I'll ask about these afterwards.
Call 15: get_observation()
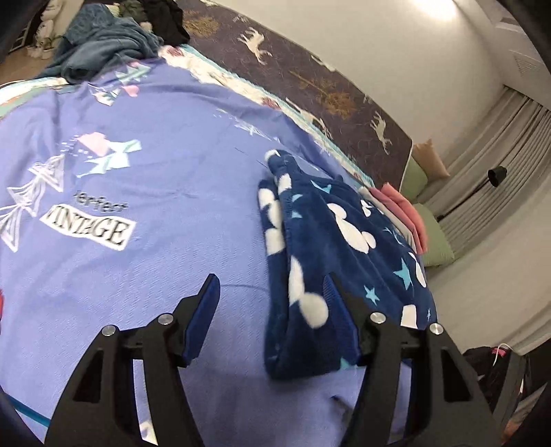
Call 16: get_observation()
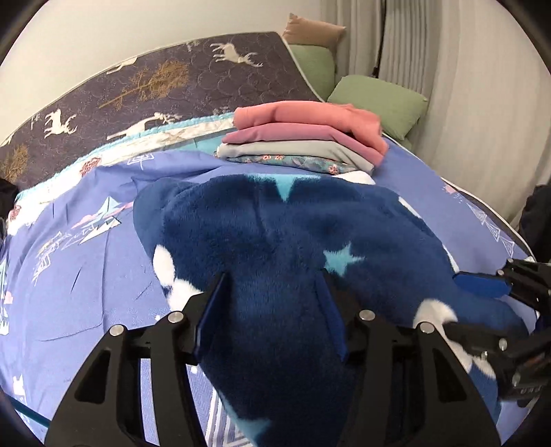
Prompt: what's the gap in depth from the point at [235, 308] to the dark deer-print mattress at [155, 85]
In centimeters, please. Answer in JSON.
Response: {"value_cm": 59.7}

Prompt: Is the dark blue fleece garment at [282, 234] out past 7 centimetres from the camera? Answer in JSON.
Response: {"value": true}

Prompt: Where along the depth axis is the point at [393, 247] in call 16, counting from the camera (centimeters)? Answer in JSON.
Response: {"value_cm": 12.1}

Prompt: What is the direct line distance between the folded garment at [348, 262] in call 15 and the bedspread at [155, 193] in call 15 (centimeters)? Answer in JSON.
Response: {"value_cm": 23.0}

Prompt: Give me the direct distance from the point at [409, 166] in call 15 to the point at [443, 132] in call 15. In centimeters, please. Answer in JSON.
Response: {"value_cm": 55.0}

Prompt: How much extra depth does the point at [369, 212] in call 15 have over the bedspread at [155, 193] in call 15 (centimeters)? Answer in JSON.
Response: {"value_cm": 14.4}

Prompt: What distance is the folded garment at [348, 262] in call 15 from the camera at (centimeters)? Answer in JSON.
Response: {"value_cm": 20.8}

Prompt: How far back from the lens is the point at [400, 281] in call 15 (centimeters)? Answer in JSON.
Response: {"value_cm": 25.5}

